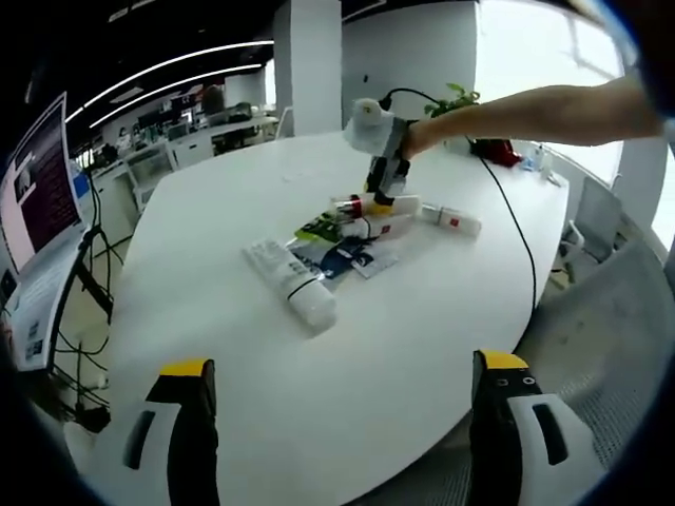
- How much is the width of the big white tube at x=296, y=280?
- 4.8 cm
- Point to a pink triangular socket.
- No pink triangular socket in view, so I can't say.
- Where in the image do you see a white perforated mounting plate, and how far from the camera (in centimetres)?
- No white perforated mounting plate in view, so I can't say.
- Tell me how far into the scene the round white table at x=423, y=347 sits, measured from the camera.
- 21.0 cm
